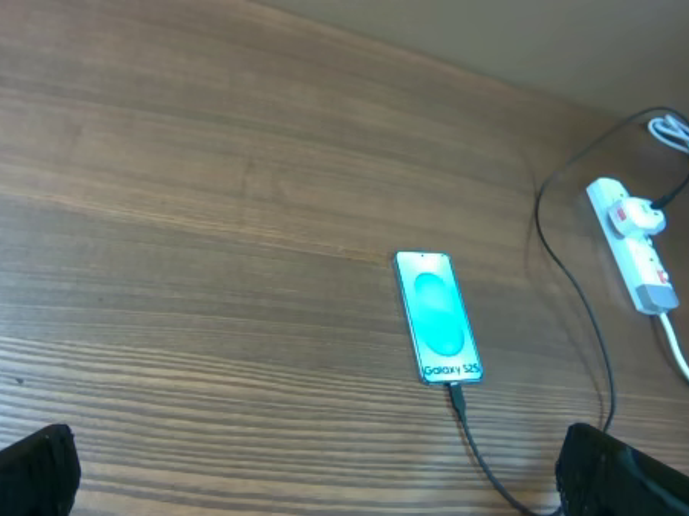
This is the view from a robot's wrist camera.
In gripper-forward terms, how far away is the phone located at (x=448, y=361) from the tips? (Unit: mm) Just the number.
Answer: 329
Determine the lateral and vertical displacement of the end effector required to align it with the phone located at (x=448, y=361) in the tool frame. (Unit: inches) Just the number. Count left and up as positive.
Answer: -4.9, -8.5
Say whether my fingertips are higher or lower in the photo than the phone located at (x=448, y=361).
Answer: lower
